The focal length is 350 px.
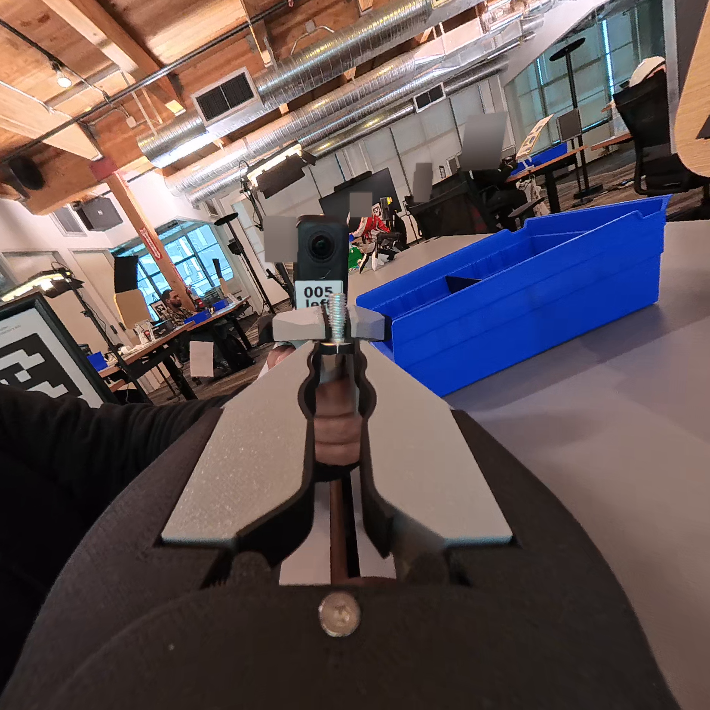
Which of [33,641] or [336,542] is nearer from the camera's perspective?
[33,641]

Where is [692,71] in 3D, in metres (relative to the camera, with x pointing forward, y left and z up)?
(0.238, -0.208, 0.175)

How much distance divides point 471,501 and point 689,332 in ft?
1.19

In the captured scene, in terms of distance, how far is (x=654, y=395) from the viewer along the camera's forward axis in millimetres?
262

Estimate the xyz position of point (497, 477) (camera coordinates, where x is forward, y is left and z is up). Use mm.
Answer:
(76, -31, -27)

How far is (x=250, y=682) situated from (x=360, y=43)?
503.7cm

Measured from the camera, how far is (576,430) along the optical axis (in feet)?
0.85

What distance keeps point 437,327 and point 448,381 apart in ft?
0.20

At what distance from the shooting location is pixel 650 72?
8.375ft

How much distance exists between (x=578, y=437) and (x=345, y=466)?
167 millimetres

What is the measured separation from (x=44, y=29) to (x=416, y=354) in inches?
174.29

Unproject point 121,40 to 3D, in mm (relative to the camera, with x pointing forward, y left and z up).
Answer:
(3049, 2018, 2689)

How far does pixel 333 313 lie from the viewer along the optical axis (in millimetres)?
144

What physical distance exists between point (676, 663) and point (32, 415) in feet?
1.70

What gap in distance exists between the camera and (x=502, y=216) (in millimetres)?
4328

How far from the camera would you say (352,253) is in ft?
8.47

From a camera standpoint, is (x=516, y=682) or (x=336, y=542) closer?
(x=516, y=682)

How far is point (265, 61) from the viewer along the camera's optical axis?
395.3 cm

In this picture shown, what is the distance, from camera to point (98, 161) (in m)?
4.19

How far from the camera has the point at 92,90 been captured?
11.694 feet
